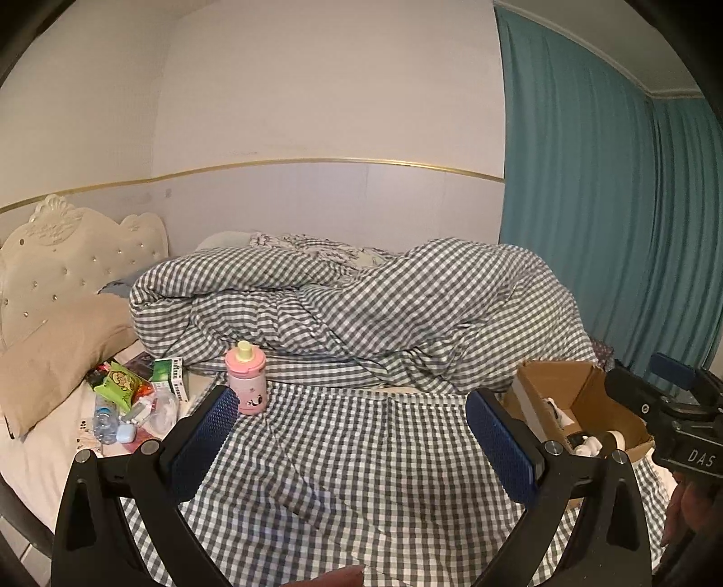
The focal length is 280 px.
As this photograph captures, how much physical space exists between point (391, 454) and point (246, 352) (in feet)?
1.09

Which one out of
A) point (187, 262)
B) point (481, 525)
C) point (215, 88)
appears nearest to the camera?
point (481, 525)

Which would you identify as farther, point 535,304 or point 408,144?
point 408,144

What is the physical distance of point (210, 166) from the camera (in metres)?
1.27

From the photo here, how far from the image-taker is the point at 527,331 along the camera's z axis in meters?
0.56

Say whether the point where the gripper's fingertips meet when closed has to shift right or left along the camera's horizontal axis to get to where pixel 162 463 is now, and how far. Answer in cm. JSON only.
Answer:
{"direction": "left", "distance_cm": 5.7}

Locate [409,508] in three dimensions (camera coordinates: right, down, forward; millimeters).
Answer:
(92, 312, 348)

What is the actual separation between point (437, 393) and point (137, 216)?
1.72 meters

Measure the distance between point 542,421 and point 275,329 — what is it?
0.56 metres

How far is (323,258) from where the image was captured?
0.81m

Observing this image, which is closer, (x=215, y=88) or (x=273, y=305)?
(x=273, y=305)

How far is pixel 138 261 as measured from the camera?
3.863 feet

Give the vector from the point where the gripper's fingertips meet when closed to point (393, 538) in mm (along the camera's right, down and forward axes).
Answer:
(63, 302, 171)

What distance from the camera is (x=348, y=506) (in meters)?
0.35

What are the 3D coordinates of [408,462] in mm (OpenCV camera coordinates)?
(105, 276, 442)

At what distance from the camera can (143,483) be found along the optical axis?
0.05 metres

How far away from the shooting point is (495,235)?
1.30 meters

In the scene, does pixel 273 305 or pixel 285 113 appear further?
pixel 285 113

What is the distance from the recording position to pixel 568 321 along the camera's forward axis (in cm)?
58.1

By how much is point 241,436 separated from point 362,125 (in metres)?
1.36

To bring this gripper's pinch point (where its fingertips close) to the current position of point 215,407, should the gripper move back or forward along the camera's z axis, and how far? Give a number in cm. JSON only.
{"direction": "back", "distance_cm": 3.6}

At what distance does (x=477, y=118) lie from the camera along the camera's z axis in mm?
1064

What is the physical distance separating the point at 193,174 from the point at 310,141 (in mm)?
714

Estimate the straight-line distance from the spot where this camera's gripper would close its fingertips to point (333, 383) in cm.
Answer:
51.4

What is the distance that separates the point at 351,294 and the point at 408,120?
3.574 ft

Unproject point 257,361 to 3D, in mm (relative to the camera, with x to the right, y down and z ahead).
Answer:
(-180, 102, 515)

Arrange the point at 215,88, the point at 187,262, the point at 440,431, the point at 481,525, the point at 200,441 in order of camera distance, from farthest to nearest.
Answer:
the point at 215,88 → the point at 187,262 → the point at 440,431 → the point at 481,525 → the point at 200,441
